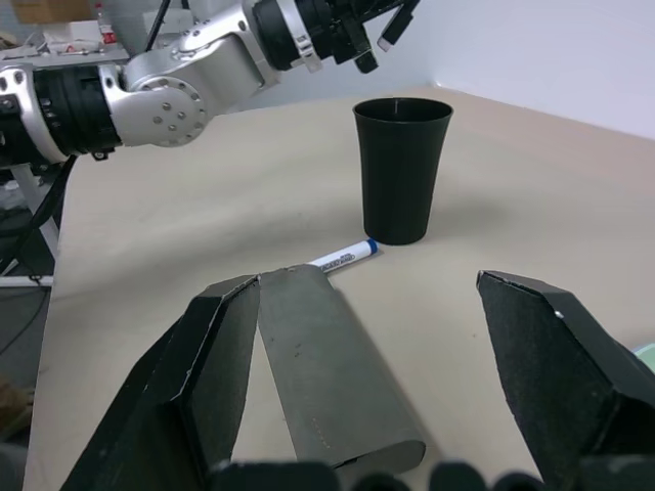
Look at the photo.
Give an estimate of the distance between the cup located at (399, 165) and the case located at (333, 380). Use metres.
~0.171m
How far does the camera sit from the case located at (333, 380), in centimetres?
~20.9cm
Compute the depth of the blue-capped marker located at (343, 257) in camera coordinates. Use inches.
~12.6in
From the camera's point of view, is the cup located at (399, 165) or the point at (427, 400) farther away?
The cup located at (399, 165)
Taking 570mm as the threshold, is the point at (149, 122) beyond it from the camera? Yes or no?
No
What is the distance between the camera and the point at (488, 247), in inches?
~13.6in
